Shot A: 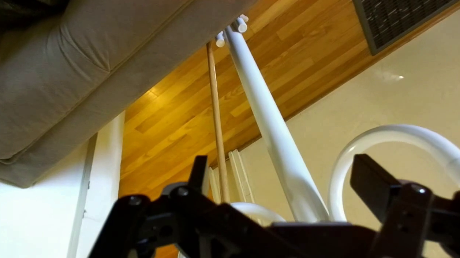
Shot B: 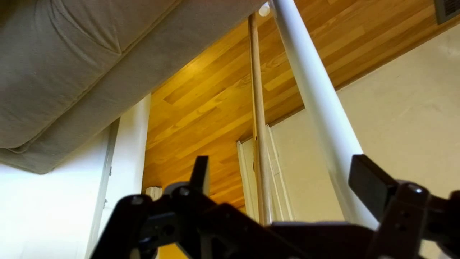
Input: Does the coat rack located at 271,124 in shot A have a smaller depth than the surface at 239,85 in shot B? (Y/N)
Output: Y
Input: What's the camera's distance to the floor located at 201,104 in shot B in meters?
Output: 1.345 meters
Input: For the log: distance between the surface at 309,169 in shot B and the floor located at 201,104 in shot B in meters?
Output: 0.627 meters
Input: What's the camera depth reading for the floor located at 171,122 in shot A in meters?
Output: 1.385 meters
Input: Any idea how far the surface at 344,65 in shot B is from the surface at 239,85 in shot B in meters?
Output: 0.499 meters
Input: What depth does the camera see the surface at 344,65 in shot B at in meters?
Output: 1.226 meters
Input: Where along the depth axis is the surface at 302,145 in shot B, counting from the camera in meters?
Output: 1.354 meters
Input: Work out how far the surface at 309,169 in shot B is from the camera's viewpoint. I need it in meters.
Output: 1.282 meters
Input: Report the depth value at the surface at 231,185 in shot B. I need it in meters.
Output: 2.084 meters
